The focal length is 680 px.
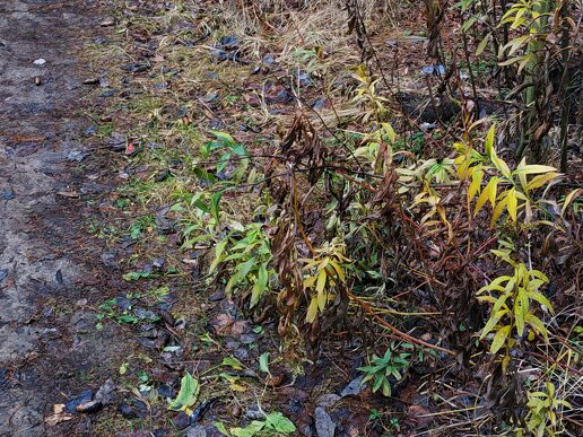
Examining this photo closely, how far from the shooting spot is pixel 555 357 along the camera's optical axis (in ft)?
9.36

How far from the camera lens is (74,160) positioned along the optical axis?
471cm

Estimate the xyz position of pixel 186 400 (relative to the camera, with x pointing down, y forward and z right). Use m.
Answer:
(0.80, 3.07, -0.45)

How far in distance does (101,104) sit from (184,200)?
154 centimetres

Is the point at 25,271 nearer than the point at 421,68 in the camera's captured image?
Yes

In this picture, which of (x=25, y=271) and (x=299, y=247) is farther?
(x=25, y=271)

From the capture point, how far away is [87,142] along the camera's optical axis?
4897 mm

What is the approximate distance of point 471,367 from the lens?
2.75m

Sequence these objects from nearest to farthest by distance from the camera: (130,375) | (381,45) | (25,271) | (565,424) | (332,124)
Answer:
(565,424)
(130,375)
(25,271)
(332,124)
(381,45)

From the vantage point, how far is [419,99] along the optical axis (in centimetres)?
480

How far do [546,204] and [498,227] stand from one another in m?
0.32

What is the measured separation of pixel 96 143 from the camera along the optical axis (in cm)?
488

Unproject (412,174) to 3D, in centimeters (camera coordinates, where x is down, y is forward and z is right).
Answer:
(-19, 285, 52)

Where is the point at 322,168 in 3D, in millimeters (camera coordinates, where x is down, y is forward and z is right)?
(-211, 2888, 137)

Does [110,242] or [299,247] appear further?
[110,242]

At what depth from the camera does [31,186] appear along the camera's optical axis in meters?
4.46

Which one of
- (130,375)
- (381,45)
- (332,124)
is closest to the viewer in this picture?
(130,375)

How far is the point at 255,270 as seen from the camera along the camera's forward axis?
3374 mm

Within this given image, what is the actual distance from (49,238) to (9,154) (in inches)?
41.0

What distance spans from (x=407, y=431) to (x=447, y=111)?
7.87 ft

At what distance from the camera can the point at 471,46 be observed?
552 cm

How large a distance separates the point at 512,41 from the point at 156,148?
273 cm

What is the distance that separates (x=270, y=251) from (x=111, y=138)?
2244mm
